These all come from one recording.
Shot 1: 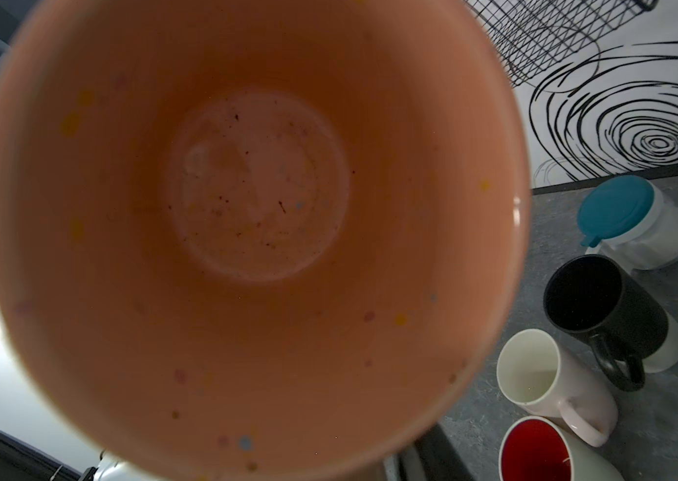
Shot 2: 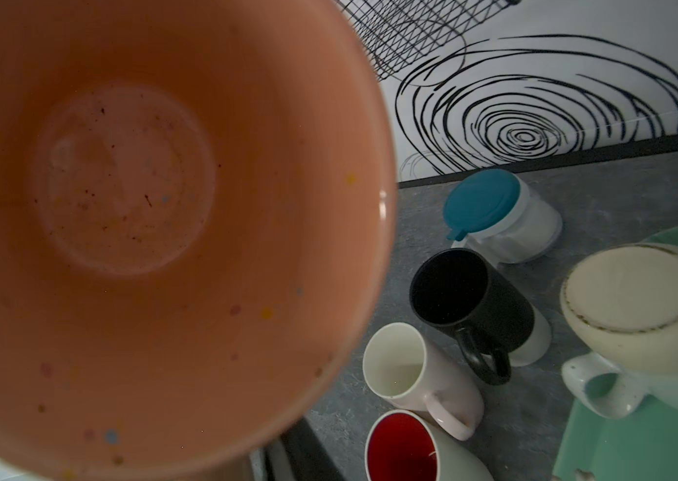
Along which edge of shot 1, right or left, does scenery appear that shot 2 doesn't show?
left

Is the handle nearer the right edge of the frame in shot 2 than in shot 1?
no

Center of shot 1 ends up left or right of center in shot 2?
left

